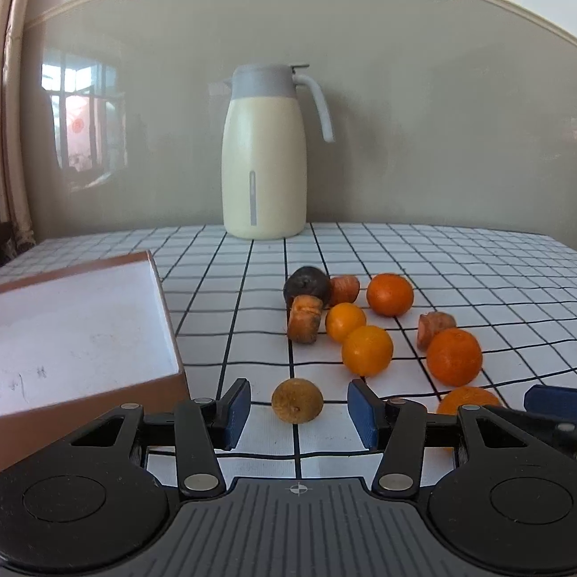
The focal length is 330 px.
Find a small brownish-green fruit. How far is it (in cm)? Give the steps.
Position in the image: (298, 399)
Edges: (278, 417), (315, 385)
Apparent size = √((315 − 278)² + (417 − 385)²) = 49 px
Actual size ≈ 2.7 cm
Depth = focal length × actual size / apparent size = 330 × 2.7 / 49 = 18.2 cm
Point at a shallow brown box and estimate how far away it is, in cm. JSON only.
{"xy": [41, 353], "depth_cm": 21.9}
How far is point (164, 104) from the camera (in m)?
0.496
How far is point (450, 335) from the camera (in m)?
0.207
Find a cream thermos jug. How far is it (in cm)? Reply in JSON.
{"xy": [263, 171], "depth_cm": 43.8}
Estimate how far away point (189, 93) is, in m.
0.492
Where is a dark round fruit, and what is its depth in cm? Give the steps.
Position in the image: (312, 281)
Edges: (284, 286), (330, 285)
Apparent size = √((330 − 284)² + (286 − 285)²) = 46 px
Actual size ≈ 4.1 cm
Depth = focal length × actual size / apparent size = 330 × 4.1 / 46 = 29.4 cm
